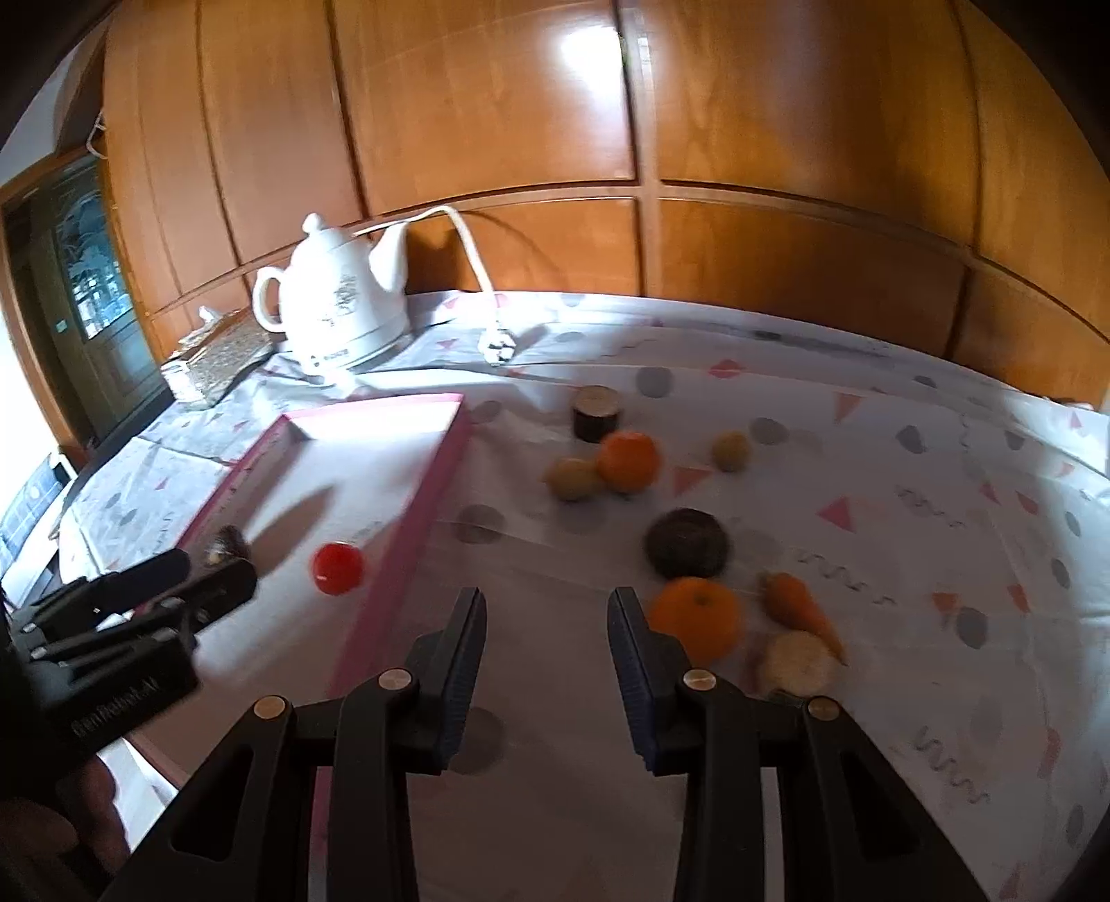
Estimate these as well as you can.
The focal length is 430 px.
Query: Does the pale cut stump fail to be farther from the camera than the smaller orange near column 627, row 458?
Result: Yes
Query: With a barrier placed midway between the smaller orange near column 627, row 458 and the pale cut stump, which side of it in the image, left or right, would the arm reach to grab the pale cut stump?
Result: Right
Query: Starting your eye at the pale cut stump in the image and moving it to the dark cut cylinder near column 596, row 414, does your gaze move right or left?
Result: Left
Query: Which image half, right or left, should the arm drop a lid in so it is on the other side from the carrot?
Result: Left
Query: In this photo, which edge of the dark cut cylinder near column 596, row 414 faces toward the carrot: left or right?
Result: Right
